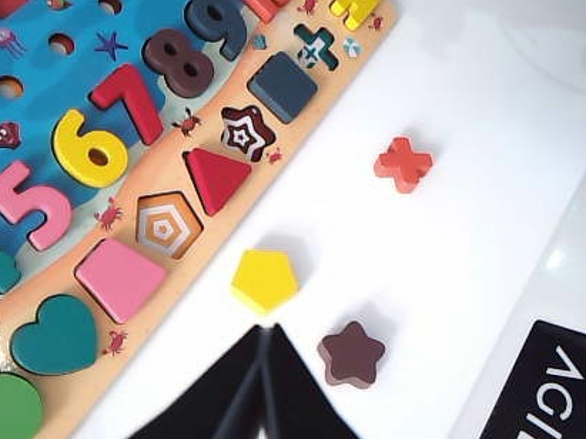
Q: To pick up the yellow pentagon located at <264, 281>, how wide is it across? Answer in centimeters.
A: about 4.1 cm
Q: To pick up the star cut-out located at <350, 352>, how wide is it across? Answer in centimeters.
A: about 3.9 cm
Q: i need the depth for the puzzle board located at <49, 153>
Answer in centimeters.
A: about 37.4 cm
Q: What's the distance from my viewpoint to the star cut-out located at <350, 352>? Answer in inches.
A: about 15.6 in
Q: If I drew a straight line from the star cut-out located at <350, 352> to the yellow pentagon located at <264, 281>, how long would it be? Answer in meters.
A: about 0.069 m
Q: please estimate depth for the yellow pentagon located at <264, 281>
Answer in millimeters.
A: about 401 mm
